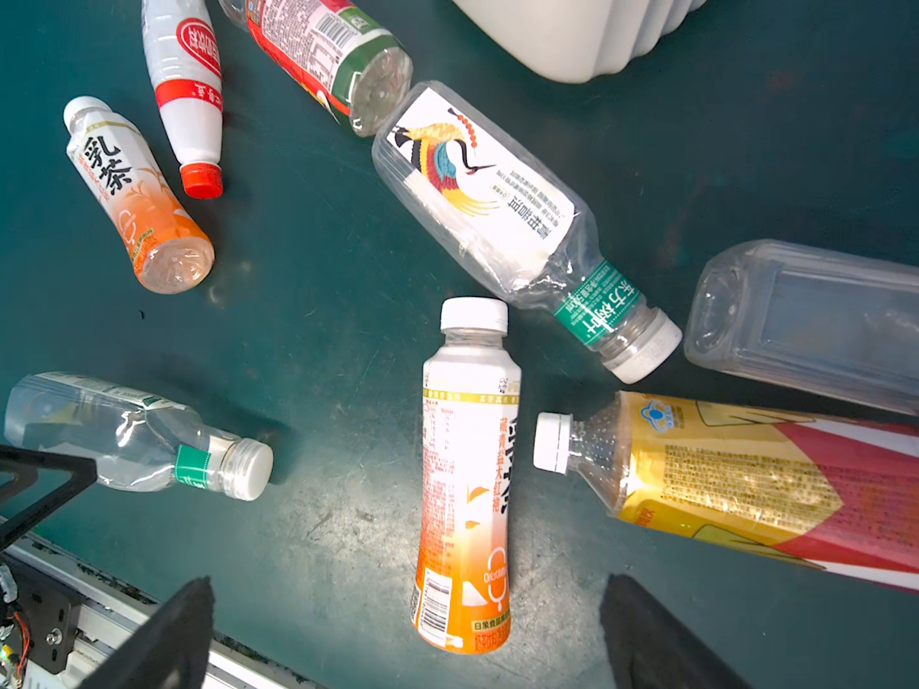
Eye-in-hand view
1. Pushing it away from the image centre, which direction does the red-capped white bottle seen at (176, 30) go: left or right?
left
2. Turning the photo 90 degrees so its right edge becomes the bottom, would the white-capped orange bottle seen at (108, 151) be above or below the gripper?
above
